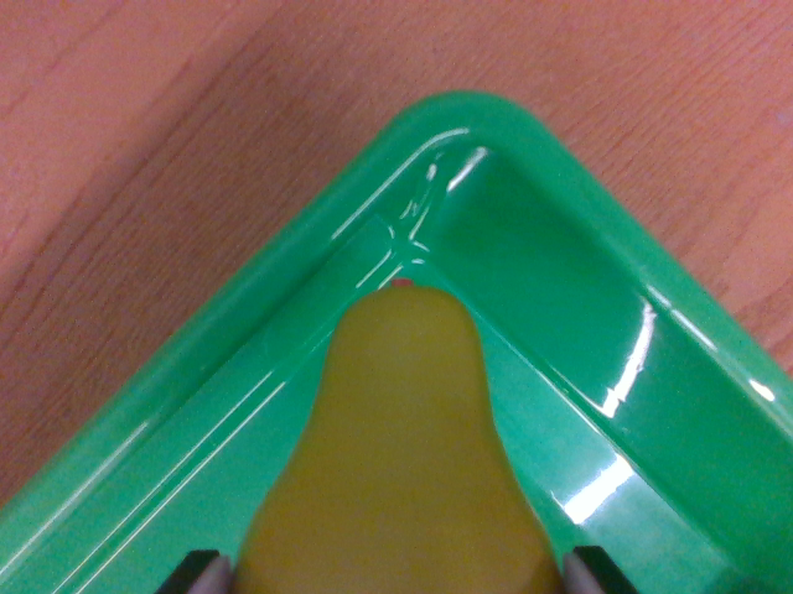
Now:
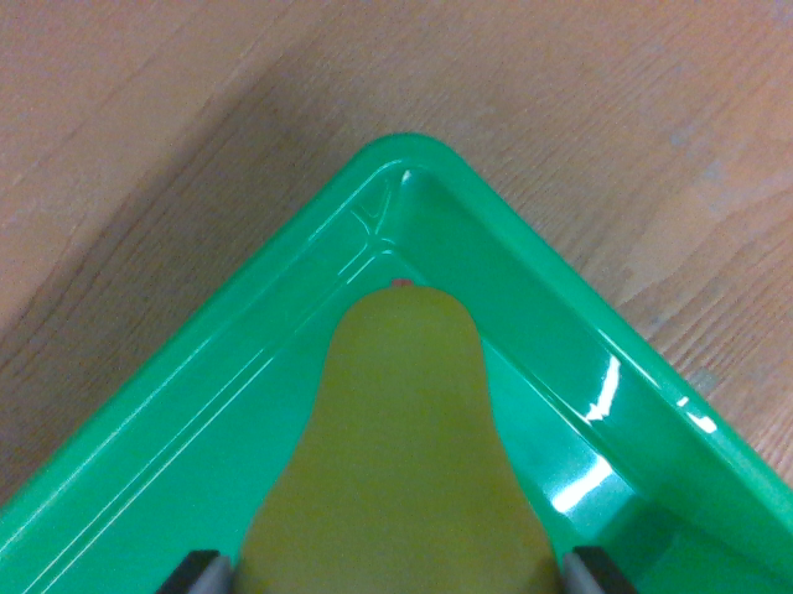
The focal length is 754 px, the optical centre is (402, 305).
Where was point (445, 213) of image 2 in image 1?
[513, 210]
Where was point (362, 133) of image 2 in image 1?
[385, 107]
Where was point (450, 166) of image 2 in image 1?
[530, 140]
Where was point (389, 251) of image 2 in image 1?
[421, 261]
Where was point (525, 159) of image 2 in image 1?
[594, 141]
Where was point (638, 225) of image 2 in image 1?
[736, 226]
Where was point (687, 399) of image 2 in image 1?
out of view
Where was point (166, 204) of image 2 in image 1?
[132, 199]
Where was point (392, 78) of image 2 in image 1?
[423, 36]
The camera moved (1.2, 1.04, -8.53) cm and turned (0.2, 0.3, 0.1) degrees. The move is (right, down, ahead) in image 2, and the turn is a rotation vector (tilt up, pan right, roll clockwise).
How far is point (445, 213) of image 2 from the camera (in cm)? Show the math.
In image 1: (513, 210)
Lens distortion: small
Corrected for the turn = (513, 210) rotated by (-0.2, -0.3, -0.1) degrees = (509, 213)
Disparity in x = 509 − 445 = 64 px
Pixels from centre = 509 − 402 = 107 px
Depth = (focal length × move right − pixels from centre × move ahead) ÷ disparity = (754 × 1.2 − 107 × (-8.53)) ÷ 64 = (904.8 − (-912.71)) ÷ 64 = 1817.51 ÷ 64 = 28.4 cm
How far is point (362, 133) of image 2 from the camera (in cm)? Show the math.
In image 1: (385, 107)
Lens distortion: small
Corrected for the turn = (385, 107) rotated by (-0.2, -0.3, -0.1) degrees = (381, 110)
Disparity in y = 110 − 133 = -23 px
Pixels from centre = 110 − 305 = -195 px
Depth = (focal length × move down − pixels from centre × move ahead) ÷ disparity = (754 × 1.04 − (-195) × (-8.53)) ÷ (-23) = (784.16 − 1663.35) ÷ (-23) = -879.19 ÷ (-23) = 38.2 cm
